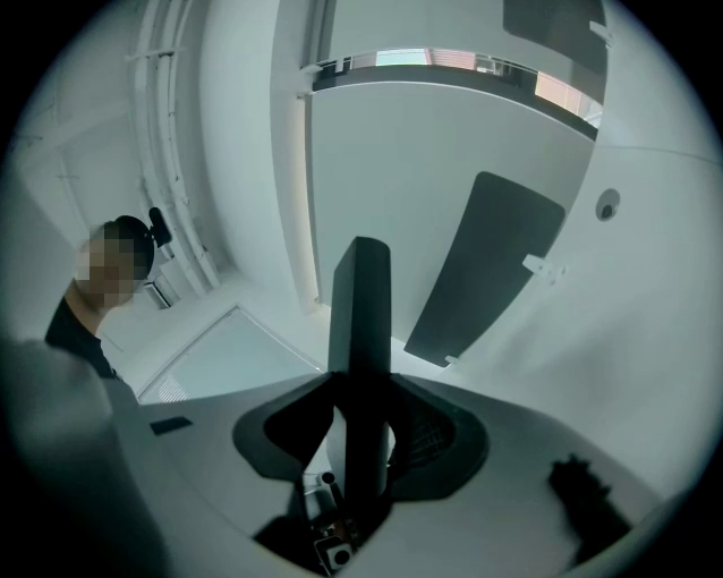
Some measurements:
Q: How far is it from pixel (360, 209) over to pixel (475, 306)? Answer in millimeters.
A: About 590 mm, straight-line.
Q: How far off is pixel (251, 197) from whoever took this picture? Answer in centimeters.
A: Roughly 79.7 cm.
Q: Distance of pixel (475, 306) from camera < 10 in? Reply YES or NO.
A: NO
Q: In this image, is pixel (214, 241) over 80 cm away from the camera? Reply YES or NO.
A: YES
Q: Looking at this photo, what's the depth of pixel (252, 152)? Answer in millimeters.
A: I'd estimate 609 mm.
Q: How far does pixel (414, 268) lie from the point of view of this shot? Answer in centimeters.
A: Estimated at 74.9 cm.
